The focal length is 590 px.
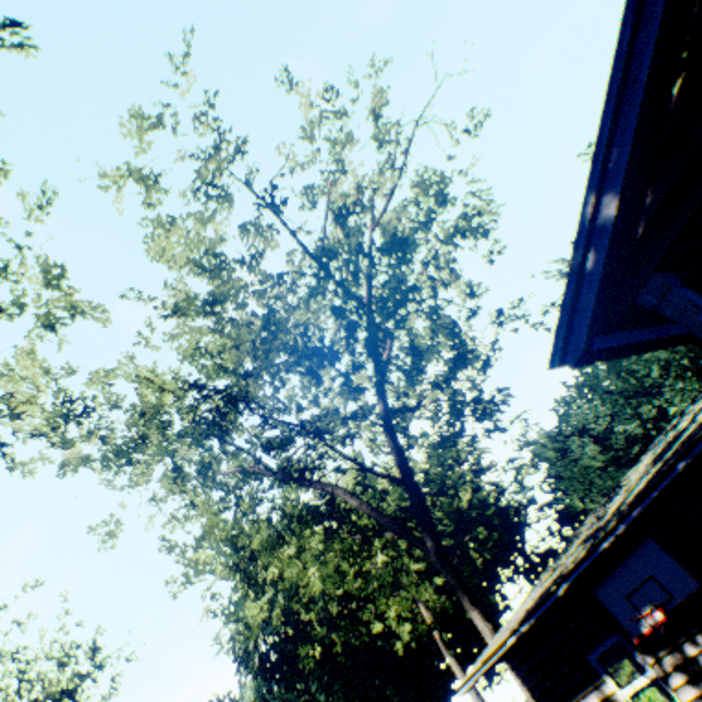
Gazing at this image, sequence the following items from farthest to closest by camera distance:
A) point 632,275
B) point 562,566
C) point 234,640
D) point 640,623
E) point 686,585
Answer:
point 234,640
point 562,566
point 640,623
point 686,585
point 632,275

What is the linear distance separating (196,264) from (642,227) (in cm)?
1667

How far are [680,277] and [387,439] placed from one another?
52.8ft

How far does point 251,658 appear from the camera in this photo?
42.6 m

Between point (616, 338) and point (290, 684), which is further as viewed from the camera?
point (290, 684)

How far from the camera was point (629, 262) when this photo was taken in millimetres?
5083

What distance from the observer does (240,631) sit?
41226 millimetres

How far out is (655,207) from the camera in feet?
16.1

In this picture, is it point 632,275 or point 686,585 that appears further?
point 686,585

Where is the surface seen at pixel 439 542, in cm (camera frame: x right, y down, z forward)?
(273, 623, 1896)

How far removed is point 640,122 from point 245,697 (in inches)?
1933

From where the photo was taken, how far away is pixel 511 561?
179 ft

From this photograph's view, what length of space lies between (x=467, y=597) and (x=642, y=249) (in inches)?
605

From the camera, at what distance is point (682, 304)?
15.8ft

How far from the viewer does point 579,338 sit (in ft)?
16.0

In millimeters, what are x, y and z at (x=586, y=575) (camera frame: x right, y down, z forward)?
(4240, 4196, 11204)

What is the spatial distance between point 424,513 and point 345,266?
8731 mm

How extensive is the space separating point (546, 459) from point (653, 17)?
2237 inches

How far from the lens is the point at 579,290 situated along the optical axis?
4.82 m

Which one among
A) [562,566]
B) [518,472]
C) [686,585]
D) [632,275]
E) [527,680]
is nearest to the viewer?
[632,275]

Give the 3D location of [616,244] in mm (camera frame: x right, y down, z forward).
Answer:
(1840, -718, 4707)

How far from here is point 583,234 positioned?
469 cm

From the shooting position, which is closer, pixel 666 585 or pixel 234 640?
pixel 666 585
